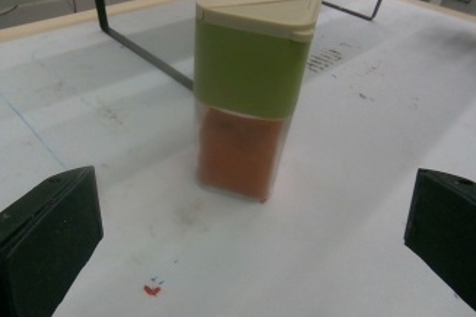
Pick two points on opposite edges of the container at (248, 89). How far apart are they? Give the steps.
Actual size ≈ 5.7 cm
Edges: (195, 73), (297, 99)
Size in pixels = sqrt((297 - 195)^2 + (99 - 73)^2) = 105 px
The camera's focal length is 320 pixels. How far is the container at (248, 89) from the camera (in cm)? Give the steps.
Depth = focal length * actual size / size in pixels = 320 * 5.7 / 105 = 17.4 cm
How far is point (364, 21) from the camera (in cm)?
50.5
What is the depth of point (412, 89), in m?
0.358
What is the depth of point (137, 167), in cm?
24.5
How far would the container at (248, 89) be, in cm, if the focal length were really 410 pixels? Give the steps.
Depth = focal length * actual size / size in pixels = 410 * 5.7 / 105 = 22.3 cm
